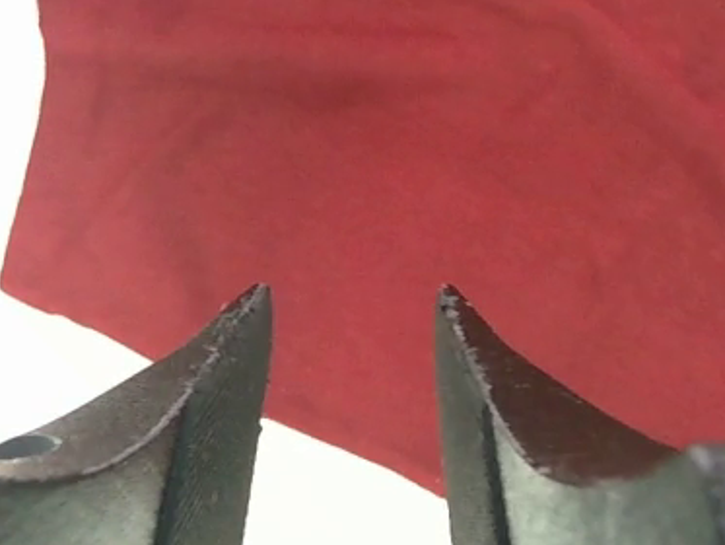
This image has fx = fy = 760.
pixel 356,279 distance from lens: 24.9 cm
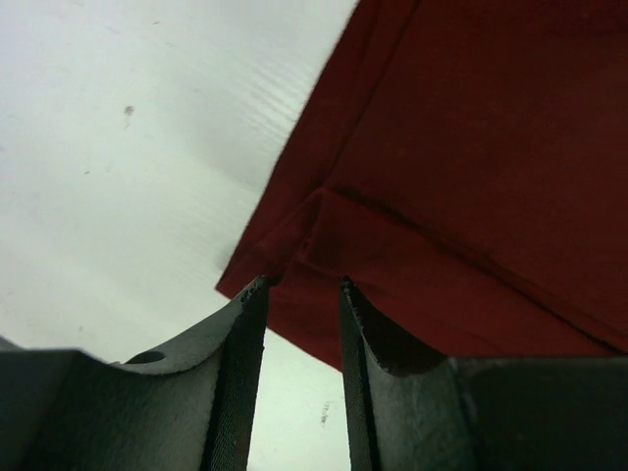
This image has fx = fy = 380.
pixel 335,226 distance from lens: 17.6 cm
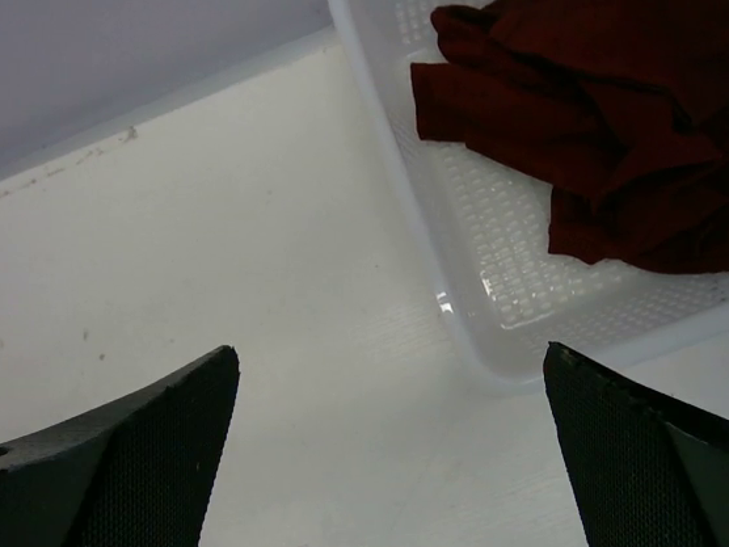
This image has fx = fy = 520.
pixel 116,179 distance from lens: 51.9 cm
